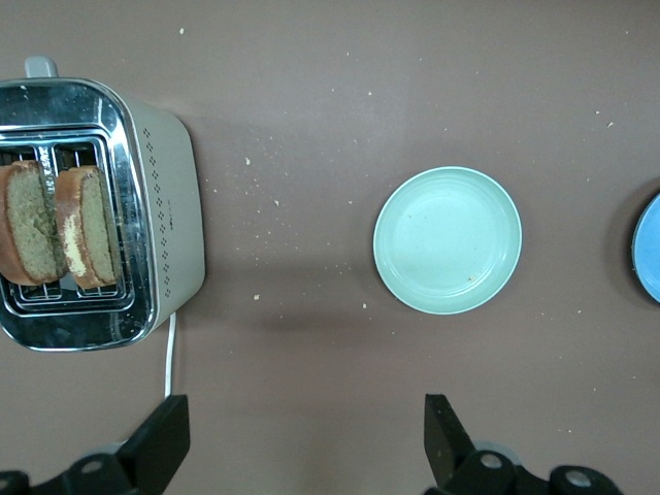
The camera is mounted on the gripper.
1. How much length does the slice at x=78, y=186 have? (in millimeters)
99 millimeters
